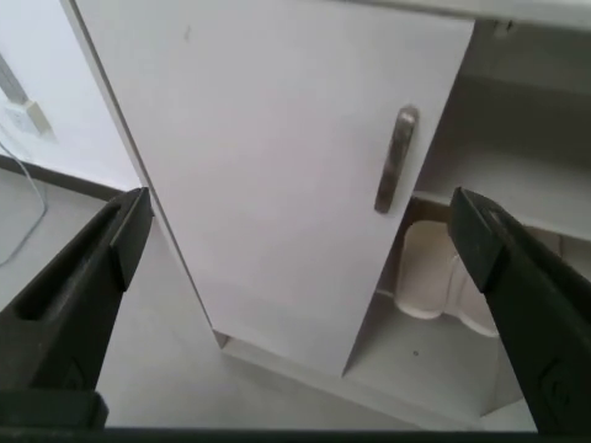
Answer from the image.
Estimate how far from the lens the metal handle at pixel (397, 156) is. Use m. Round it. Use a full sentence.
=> The estimated depth of the metal handle at pixel (397, 156) from the camera is 0.28 m.
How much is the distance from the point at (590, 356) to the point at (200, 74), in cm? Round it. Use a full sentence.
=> The direct distance between the point at (590, 356) and the point at (200, 74) works out to 28 cm.
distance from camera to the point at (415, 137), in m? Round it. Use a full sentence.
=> The estimated depth of the point at (415, 137) from the camera is 0.27 m.
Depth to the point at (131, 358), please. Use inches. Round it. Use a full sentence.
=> The point at (131, 358) has a depth from the camera of 35 in.
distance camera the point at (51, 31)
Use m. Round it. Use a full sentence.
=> From the viewpoint of this photo, the point at (51, 31) is 0.71 m away.
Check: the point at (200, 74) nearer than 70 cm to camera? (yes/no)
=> Yes
